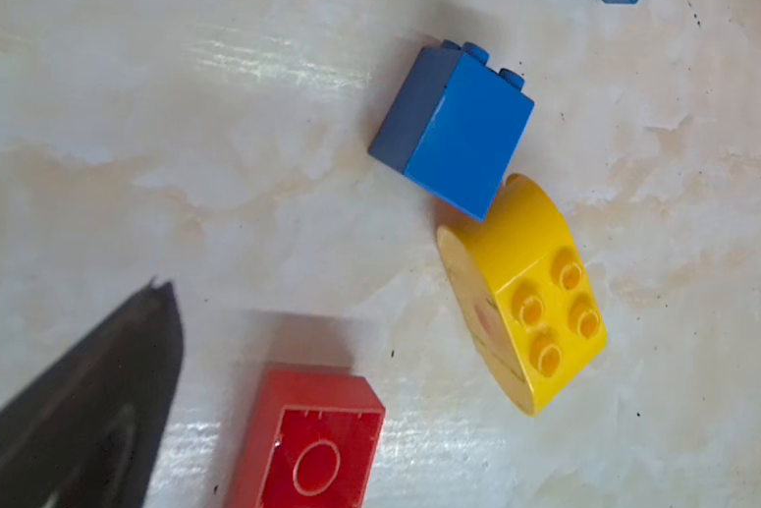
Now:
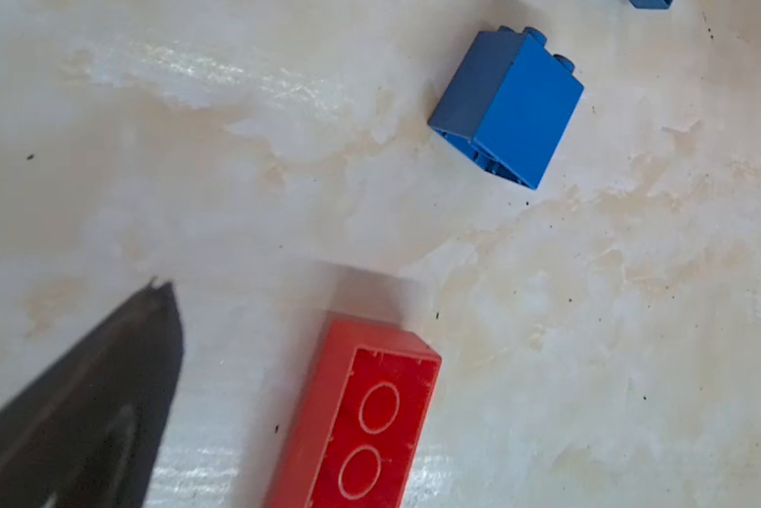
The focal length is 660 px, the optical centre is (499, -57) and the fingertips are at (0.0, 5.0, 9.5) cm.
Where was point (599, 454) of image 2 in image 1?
[589, 477]
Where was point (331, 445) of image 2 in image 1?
out of view
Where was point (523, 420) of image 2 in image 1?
[499, 451]
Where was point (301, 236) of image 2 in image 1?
[229, 286]
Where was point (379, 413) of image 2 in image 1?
[316, 472]
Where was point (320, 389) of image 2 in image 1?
[255, 448]
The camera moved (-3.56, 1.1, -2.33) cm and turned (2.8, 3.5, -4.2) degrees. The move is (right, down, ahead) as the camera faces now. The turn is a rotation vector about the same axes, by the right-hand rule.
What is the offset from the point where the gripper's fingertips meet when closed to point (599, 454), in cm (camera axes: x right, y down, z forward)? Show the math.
Match in image 1: (589, 477)
Lens distortion: small
Corrected for the turn = (589, 477) rotated by (-2.8, -3.5, 4.2) degrees = (509, 534)
Disparity in x = 509 - 599 = -90 px
Pixels from centre = 509 - 499 = 10 px
Depth = (focal length × move right - pixels from centre × move ahead) / disparity = (660 × (-3.56) - 10 × (-2.33)) / (-90) = (-2349.6 - (-23.3)) / (-90) = -2326.3 / (-90) = 25.8 cm
Right of the camera ≈ 4.0 cm
Down from the camera ≈ 18.7 cm
Offset = (right, down, depth) - fingertips = (4.0, 18.7, 25.8) - (0.0, 5.0, 9.5) = (4.0, 13.7, 16.3) cm
Between the fingers? no
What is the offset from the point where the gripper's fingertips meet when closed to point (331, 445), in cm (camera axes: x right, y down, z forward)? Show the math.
Match in image 1: out of view, so can't triangulate
Depth by eye ≈ 18.8 cm
Right of the camera ≈ -4.8 cm
Down from the camera ≈ 13.4 cm
Offset = (right, down, depth) - fingertips = (-4.8, 13.4, 18.8) - (0.0, 5.0, 9.5) = (-4.8, 8.4, 9.3) cm
Between the fingers? no
